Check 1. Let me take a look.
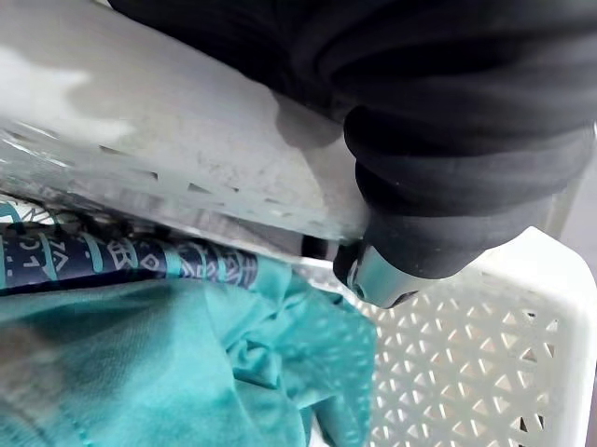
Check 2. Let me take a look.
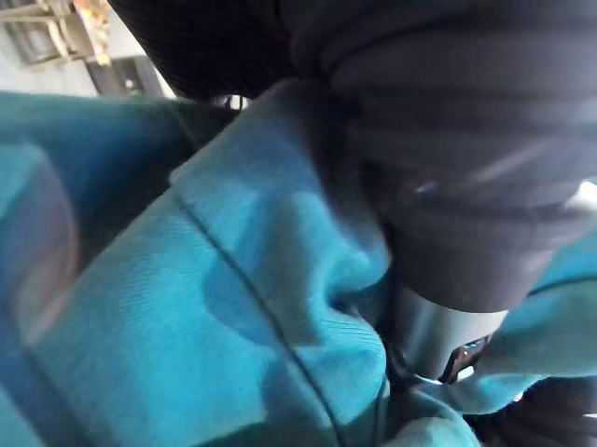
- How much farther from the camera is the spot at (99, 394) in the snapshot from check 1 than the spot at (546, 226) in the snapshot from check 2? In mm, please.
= 22
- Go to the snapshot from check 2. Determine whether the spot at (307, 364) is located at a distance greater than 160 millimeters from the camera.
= No
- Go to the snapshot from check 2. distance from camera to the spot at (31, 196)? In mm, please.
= 71
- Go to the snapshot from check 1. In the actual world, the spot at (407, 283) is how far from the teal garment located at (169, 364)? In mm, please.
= 81
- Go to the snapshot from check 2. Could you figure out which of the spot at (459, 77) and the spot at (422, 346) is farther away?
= spot at (422, 346)
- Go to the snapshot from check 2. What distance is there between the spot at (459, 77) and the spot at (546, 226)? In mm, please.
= 36
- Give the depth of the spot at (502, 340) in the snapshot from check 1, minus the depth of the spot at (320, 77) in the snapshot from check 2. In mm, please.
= 76
